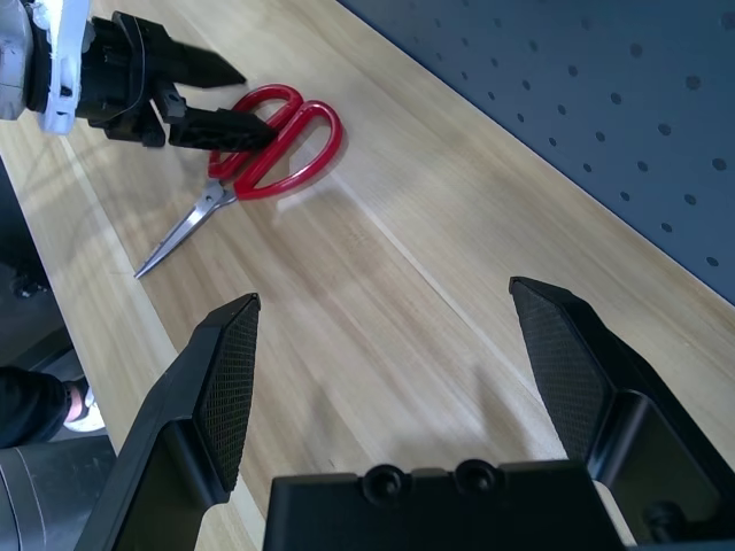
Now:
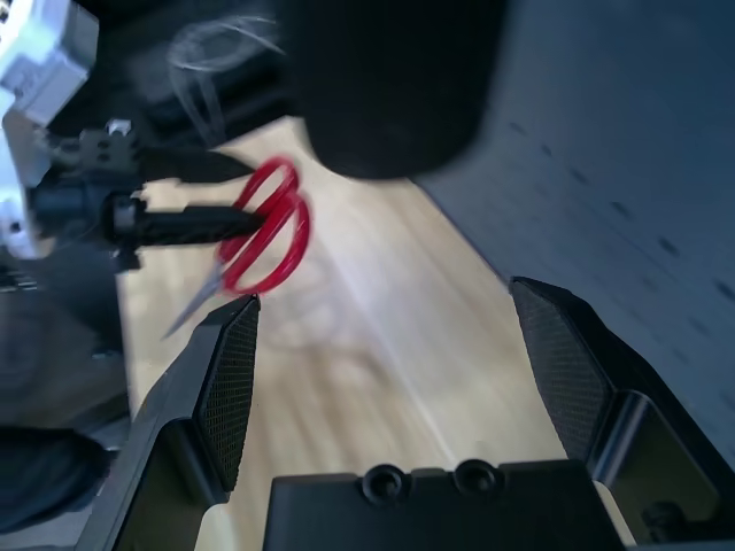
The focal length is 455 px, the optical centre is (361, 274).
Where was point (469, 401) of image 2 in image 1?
[412, 202]
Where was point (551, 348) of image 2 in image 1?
on the gripper
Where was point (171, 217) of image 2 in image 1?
moved
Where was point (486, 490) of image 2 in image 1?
on the gripper
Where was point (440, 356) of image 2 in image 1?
[375, 165]
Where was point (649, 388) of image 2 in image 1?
on the gripper
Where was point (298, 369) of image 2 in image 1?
[221, 210]
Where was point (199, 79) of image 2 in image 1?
out of view
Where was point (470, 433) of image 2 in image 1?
[417, 232]
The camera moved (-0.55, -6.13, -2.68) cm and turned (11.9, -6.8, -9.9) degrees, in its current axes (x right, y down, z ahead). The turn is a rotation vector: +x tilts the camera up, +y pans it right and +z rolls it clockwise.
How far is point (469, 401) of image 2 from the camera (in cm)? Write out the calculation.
Same point in image 1: (412, 202)
Lens distortion: small
Corrected for the turn = (412, 202) rotated by (-11.9, 6.8, 9.9) degrees = (471, 311)
Parallax in y = 311 - 401 = -90 px
Pixels from centre = 311 - 274 = 37 px
Depth = (focal length × move down - pixels from centre × move ahead) / parallax = (455 × (-6.13) - 37 × (-2.68)) / (-90) = (-2789.15 - (-99.16)) / (-90) = -2689.99 / (-90) = 29.9 cm
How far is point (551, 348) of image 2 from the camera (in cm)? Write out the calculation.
Same point in image 1: it moves with the camera, so can't triangulate
Depth by eye ≈ 10.6 cm
